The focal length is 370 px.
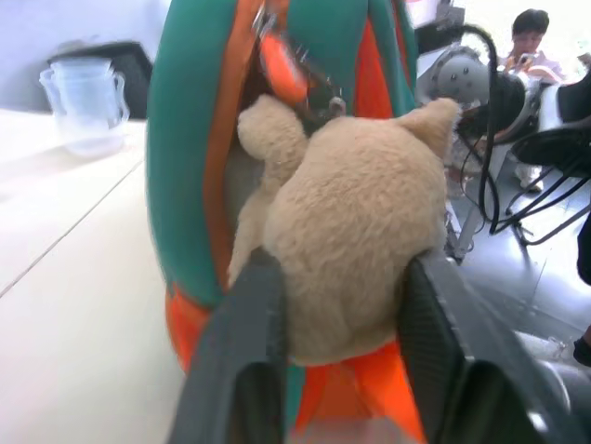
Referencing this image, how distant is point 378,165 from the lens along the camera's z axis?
0.082 m

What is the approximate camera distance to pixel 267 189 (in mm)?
98

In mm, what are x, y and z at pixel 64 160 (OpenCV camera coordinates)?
(-341, -91, 536)

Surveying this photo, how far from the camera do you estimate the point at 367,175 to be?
81 millimetres

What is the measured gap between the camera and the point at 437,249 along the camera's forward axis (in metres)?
0.079

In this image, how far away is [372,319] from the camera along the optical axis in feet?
0.264

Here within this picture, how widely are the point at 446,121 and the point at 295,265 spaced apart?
0.182 ft

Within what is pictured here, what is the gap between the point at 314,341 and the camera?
79 mm

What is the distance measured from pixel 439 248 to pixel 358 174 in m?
0.024

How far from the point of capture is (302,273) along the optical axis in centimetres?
7.6

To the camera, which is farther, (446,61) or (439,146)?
(446,61)

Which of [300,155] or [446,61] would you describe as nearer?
[300,155]

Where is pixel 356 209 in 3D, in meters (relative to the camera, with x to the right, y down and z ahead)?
(0.013, -0.003, 0.078)

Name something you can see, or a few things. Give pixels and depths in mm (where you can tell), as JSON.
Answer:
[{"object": "person", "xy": [531, 39]}, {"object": "tan plush toy", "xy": [356, 240], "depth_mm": 76}]

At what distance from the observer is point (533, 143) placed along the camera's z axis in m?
0.352

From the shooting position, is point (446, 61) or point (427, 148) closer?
point (427, 148)

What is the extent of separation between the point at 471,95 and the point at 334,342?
1.112ft

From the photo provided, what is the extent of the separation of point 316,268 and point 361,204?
0.017 metres
